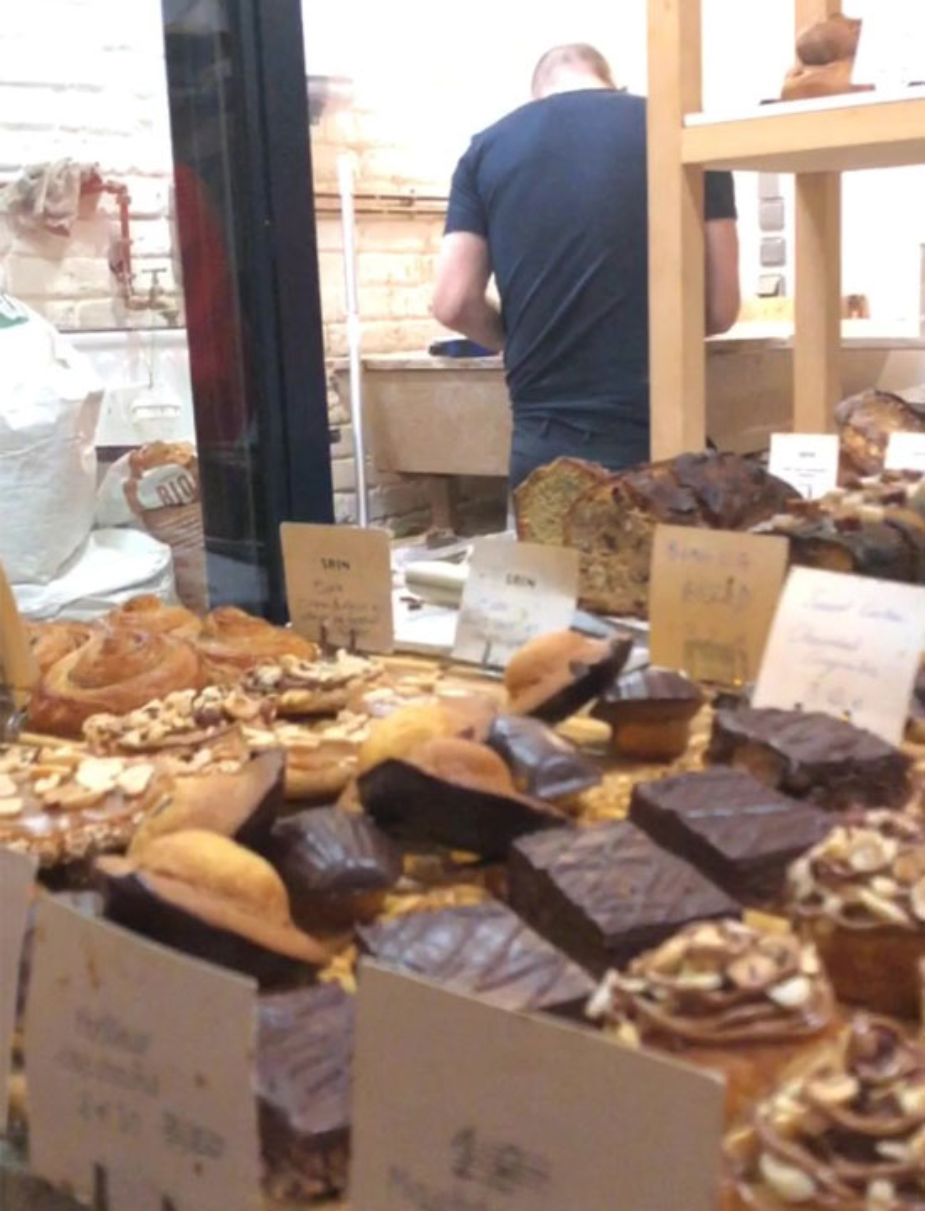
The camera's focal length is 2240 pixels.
Comparing the brown paper tag at 713,601 and the chocolate-topped cake slice at 483,957, the more distant object is the brown paper tag.
Out of the spot at 523,589 and the round pastry at 724,1003, closest to the camera is the round pastry at 724,1003.
In camera coordinates, the spot at 730,833 has a depth of 0.909 m.
Compared with the spot at 105,840, the spot at 236,15 is farther from the lens by 0.441 m.
From the spot at 523,589 to the chocolate-topped cake slice at 483,957 it is 0.379 m.
